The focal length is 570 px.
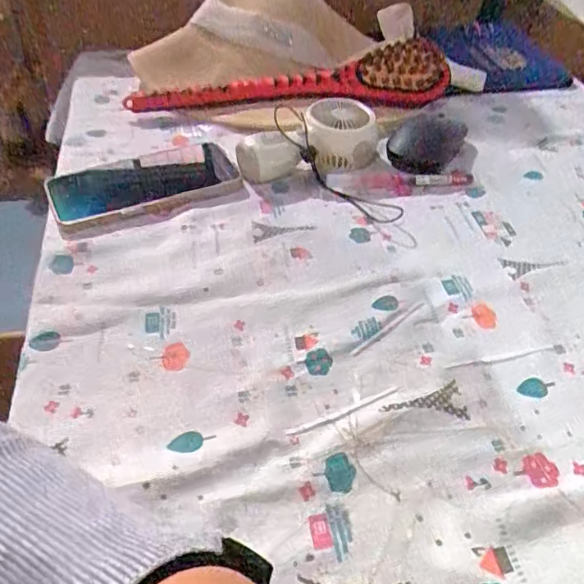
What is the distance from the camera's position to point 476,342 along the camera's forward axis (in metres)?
0.375

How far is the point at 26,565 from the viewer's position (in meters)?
0.238

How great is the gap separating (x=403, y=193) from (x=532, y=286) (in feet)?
0.473

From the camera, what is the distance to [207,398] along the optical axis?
335mm

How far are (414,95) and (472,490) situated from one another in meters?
0.437

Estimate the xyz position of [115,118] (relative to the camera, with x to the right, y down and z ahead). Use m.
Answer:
(-0.194, -0.190, 0.627)

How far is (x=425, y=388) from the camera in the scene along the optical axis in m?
0.343

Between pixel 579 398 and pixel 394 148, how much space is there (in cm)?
27.5

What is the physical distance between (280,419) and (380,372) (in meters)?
0.070

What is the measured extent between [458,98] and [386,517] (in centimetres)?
49.2

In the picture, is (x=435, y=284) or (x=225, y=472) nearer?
(x=225, y=472)

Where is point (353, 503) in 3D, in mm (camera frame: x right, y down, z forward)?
(32, 108, 292)

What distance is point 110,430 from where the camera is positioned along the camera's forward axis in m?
0.316

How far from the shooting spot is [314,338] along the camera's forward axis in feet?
1.222

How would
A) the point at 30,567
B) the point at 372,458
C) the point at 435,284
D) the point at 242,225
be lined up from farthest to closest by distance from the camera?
the point at 242,225 > the point at 435,284 > the point at 372,458 > the point at 30,567

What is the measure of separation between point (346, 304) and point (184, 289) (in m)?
0.114

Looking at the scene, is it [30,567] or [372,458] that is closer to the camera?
[30,567]

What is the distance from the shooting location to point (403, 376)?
34.9 centimetres

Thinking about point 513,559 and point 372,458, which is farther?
point 372,458

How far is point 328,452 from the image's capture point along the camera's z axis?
12.25 inches

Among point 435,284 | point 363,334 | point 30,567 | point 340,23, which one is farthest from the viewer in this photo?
point 340,23

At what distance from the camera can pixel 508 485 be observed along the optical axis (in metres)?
0.302

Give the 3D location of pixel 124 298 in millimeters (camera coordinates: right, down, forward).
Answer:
(-116, 5, 394)
